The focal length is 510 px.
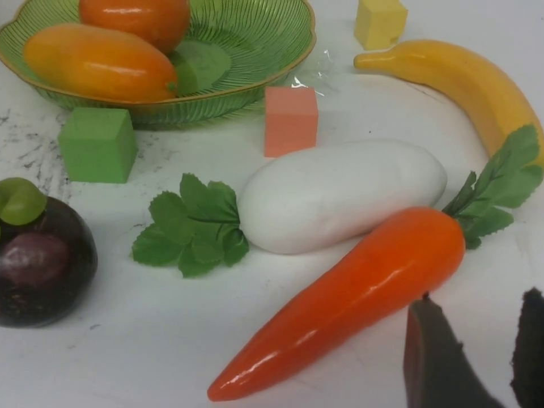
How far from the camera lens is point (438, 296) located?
0.889 ft

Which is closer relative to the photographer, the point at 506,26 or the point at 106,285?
the point at 106,285

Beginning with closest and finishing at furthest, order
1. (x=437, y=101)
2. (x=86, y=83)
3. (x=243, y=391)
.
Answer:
1. (x=243, y=391)
2. (x=86, y=83)
3. (x=437, y=101)

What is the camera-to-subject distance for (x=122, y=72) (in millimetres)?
336

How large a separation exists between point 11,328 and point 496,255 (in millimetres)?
260

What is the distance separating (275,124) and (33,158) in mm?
165

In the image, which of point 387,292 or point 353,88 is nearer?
point 387,292

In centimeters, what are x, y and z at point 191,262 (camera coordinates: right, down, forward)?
(-4.1, 3.0, 26.6)

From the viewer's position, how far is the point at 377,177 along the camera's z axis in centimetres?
27.0

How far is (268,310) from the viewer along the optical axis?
0.261 metres

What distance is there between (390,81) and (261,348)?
28.7 cm

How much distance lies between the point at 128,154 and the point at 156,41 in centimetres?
12.6

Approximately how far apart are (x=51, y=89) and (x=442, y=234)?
0.262 m

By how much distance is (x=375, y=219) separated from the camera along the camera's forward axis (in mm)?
273

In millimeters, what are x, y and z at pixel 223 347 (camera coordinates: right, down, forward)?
(-23, 69, 245)

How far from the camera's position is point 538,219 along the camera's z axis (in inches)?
12.42

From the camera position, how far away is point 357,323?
23.5 cm

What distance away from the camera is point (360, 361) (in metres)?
0.241

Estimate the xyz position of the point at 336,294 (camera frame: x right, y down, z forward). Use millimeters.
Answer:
(30, 42, 234)

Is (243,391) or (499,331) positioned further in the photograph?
(499,331)

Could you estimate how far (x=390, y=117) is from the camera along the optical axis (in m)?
0.394

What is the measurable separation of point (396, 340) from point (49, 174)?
0.239 meters

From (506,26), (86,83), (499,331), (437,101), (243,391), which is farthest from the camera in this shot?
(506,26)
